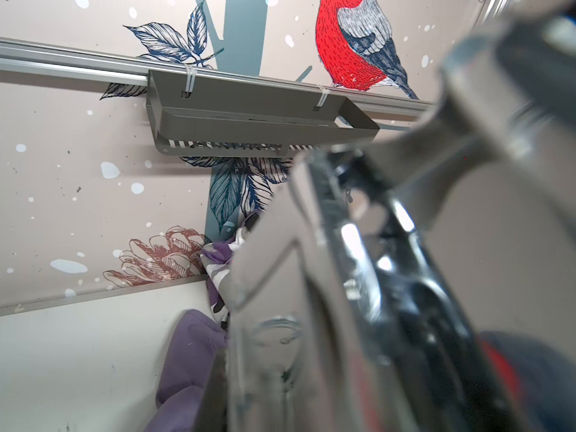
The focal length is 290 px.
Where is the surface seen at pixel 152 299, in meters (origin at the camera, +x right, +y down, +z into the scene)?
(-0.281, 0.162, 0.575)

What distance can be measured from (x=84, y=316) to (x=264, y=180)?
0.45 metres

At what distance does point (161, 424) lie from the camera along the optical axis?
1.201ft

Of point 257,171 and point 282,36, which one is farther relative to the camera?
point 257,171

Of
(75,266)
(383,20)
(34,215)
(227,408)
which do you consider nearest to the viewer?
(227,408)

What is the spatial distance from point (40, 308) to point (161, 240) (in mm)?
248

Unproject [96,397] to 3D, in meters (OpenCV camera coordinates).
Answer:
(-0.283, 0.251, 0.404)

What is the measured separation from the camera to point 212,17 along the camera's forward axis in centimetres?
46.6

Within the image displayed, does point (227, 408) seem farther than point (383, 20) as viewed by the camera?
No

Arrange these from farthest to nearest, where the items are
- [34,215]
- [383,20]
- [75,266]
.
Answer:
[383,20]
[75,266]
[34,215]

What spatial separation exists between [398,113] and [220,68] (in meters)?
0.46

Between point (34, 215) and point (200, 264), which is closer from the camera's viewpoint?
point (34, 215)

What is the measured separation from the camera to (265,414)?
7.2 centimetres

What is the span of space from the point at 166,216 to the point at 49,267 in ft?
0.78

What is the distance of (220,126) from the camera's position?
1.262ft

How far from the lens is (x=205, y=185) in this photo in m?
0.61

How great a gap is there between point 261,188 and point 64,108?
429 mm

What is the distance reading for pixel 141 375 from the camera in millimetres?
449

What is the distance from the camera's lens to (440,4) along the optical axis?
2.321ft

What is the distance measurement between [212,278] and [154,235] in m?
0.16

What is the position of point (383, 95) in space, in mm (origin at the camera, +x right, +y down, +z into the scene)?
(217, -267, 719)

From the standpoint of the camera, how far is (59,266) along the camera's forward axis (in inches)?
19.92

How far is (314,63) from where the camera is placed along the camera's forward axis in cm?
61.6
